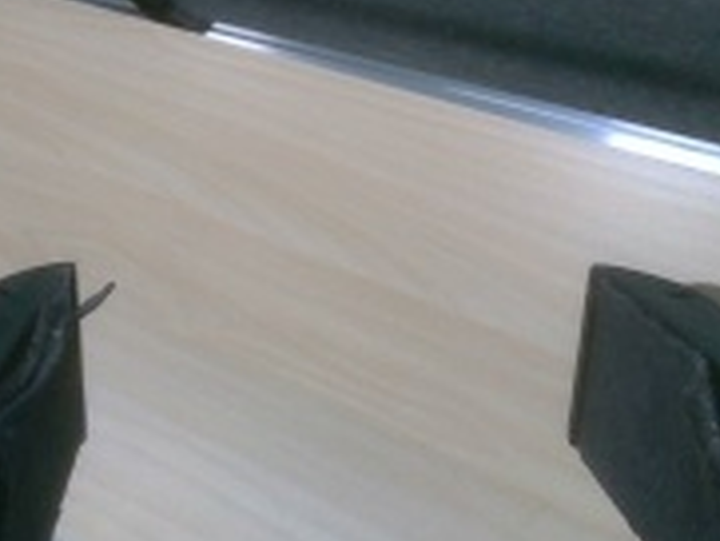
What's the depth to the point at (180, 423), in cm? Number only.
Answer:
35.7
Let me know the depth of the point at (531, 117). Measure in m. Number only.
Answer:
1.284
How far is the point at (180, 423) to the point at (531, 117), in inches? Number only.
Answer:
40.2
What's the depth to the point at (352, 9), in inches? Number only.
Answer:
58.1
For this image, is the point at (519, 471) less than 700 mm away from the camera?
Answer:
yes
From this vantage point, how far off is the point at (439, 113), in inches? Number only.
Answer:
18.0
